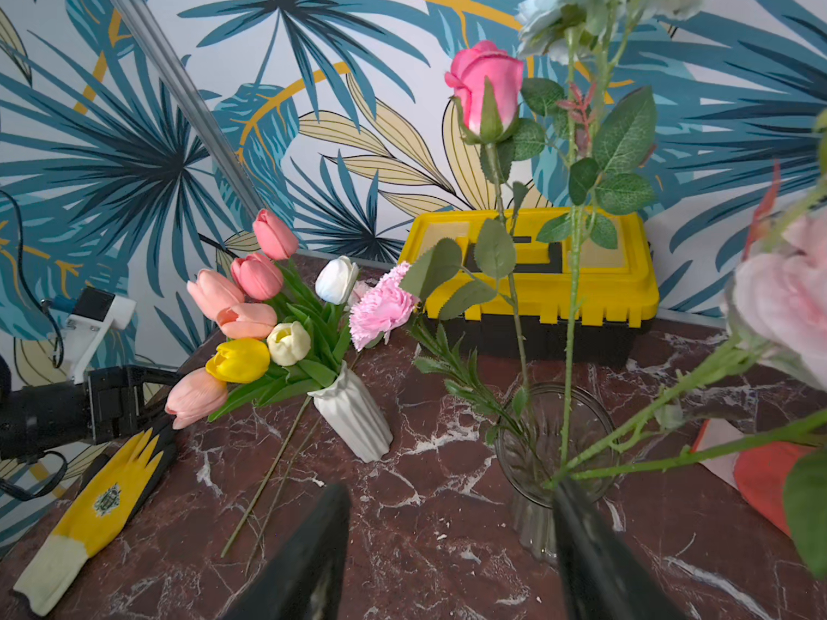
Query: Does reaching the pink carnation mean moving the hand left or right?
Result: left
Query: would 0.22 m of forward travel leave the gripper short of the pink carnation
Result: no
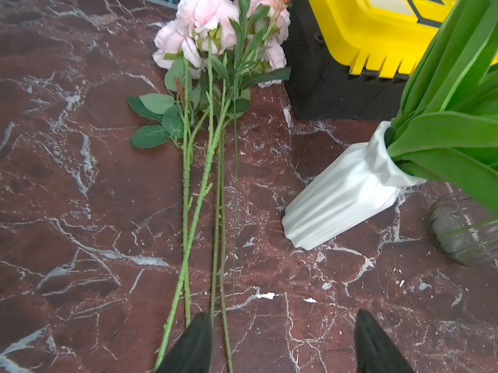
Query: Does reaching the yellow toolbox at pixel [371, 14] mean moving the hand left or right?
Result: right
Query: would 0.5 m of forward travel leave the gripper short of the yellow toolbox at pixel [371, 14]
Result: no
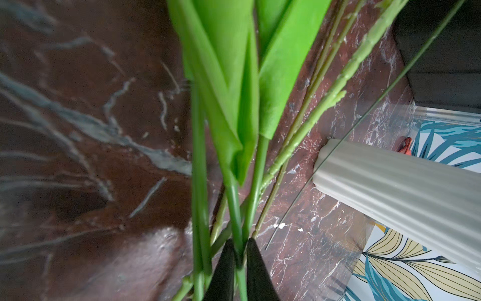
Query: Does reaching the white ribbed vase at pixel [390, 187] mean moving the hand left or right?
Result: right
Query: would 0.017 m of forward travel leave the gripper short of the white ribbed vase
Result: yes
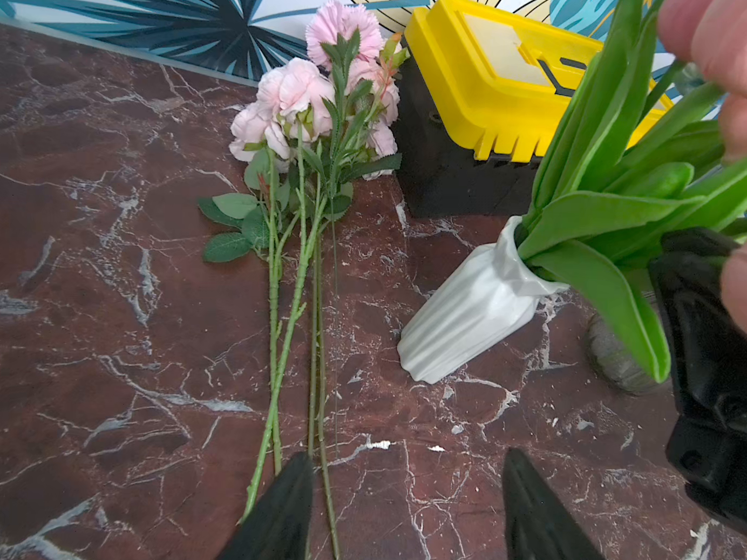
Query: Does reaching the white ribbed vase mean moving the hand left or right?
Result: right
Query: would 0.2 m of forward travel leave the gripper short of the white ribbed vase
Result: no
